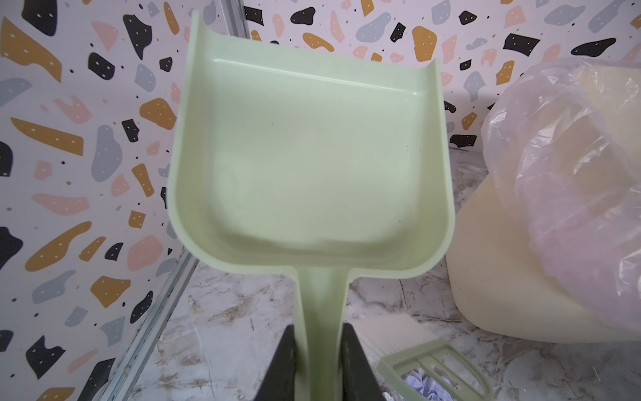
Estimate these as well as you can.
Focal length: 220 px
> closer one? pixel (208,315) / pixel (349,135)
pixel (349,135)
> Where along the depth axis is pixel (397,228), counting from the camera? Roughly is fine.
approx. 0.12 m
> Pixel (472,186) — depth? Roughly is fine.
approx. 0.48 m
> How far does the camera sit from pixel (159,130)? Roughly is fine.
approx. 0.35 m
